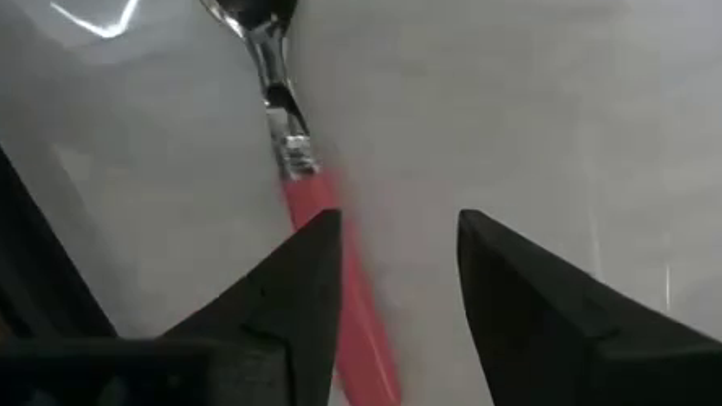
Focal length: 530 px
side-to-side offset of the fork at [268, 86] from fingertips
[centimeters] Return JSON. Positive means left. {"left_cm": 2.9}
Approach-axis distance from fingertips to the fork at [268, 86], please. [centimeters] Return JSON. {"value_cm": 1.6}
